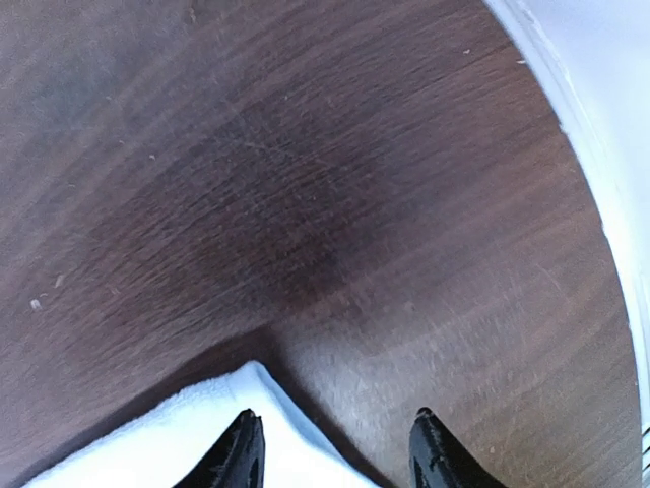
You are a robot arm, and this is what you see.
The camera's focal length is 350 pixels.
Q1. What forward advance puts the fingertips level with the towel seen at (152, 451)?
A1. 1.5 centimetres.

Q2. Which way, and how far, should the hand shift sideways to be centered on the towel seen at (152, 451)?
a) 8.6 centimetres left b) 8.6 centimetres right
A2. a)

